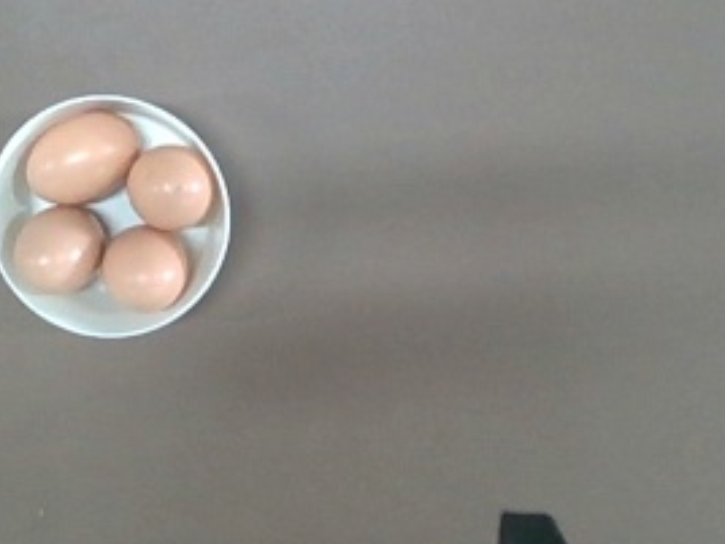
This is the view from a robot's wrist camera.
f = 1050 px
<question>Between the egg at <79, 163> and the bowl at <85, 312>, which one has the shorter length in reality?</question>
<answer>the egg</answer>
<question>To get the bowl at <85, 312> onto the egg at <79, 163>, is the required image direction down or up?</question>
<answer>up</answer>
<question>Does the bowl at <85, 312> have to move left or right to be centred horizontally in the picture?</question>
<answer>right</answer>
